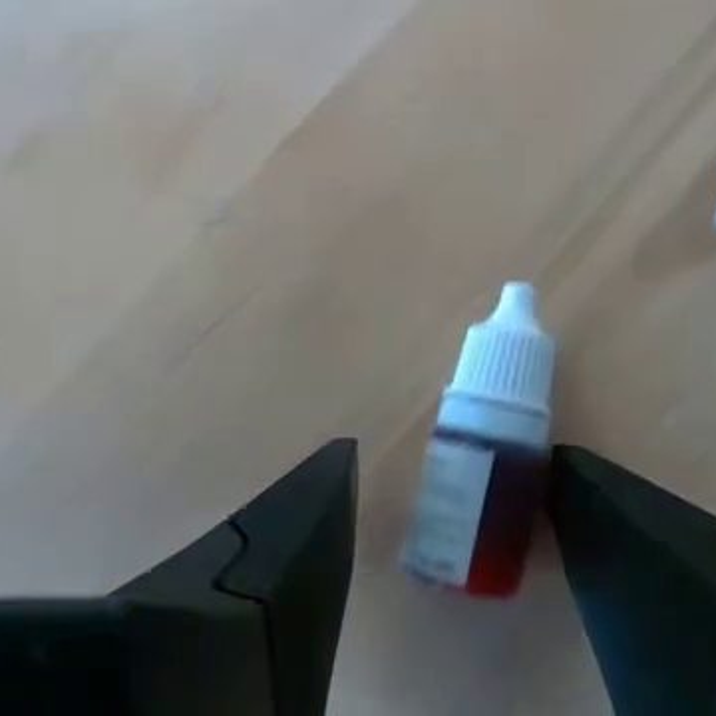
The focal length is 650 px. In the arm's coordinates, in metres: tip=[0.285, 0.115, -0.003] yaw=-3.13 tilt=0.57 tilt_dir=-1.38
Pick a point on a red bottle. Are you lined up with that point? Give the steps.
Red bottle: pixel (482, 478)
Going straight down, the gripper lands at: (469, 475)
Error right in the picture ≈ 0.003 m
Error up in the picture ≈ -0.001 m
Picture right, in the arm's axes = (cos(yaw), sin(yaw)) = (cos(-3.13), sin(-3.13)) = (-1.000, -0.012)
Picture up, in the arm's axes = (-sin(yaw), cos(yaw)) = (0.012, -1.000)
Move = error right × picture right + error up × picture up = 0.003 × (-1.000, -0.012) + (-0.001) × (0.012, -1.000) = (-0.003, 0.001) m
Goal = tip + move = (0.285, 0.115) + (-0.003, 0.001) = (0.282, 0.116) m
Length of the move = √((-0.003)² + 0.001²) = 0.003 m
Lined up (within 0.02 m)? 0.003 < 0.02, so yes
